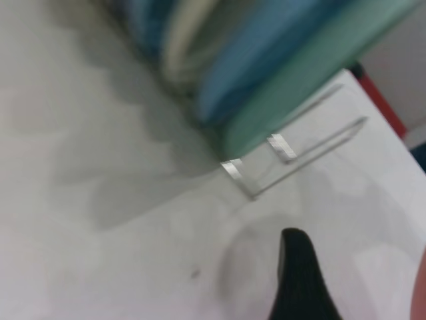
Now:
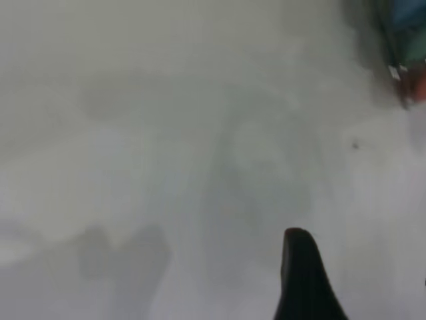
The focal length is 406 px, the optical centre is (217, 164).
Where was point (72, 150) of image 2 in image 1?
out of view
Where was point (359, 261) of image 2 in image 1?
out of view
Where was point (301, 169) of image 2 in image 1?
out of view
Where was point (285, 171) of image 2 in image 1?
out of view
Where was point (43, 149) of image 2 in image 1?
out of view
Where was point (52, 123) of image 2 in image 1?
out of view
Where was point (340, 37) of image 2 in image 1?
[141, 154]
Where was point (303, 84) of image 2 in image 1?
[93, 233]
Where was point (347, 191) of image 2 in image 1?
out of view
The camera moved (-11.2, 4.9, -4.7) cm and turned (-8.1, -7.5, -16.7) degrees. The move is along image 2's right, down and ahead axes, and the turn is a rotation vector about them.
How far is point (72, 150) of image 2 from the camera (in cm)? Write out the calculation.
In image 1: out of view, so can't triangulate
Estimated depth ≈ 19.0 cm
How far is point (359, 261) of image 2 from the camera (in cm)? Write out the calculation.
In image 1: out of view, so can't triangulate
Estimated depth ≈ 32.0 cm
